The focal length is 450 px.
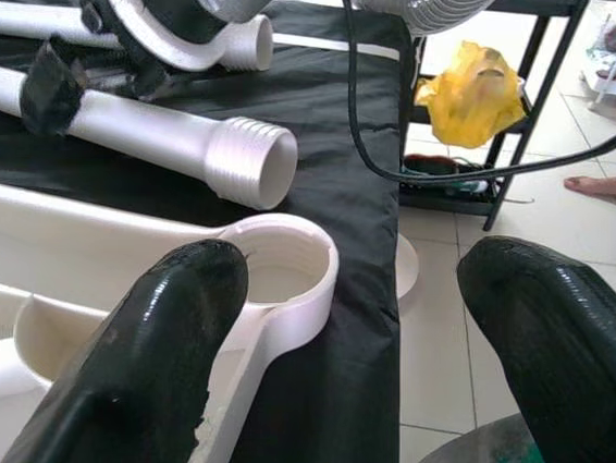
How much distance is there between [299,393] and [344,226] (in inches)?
4.67

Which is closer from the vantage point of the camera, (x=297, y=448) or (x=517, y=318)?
(x=517, y=318)

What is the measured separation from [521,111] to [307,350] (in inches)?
40.61

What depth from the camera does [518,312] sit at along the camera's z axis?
78mm

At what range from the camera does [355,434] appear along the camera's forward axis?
0.661 ft

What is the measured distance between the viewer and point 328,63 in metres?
0.48

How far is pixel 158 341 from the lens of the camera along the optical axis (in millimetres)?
63

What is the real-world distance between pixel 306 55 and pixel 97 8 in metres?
0.29

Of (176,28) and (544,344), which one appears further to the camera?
(176,28)

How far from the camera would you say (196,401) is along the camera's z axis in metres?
0.07

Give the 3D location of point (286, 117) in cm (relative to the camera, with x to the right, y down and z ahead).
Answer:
(-1.9, -10.2, 39.5)

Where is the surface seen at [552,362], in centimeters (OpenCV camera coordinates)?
(3.9, 2.1, 6.9)

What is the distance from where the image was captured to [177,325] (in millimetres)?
68

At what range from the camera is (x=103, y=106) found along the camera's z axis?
287mm

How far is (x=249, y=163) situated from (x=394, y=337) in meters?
0.13

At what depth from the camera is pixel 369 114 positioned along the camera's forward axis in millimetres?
390

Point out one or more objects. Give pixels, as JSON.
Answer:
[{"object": "yellow bag", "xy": [477, 84]}]

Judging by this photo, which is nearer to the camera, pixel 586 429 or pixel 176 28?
pixel 586 429
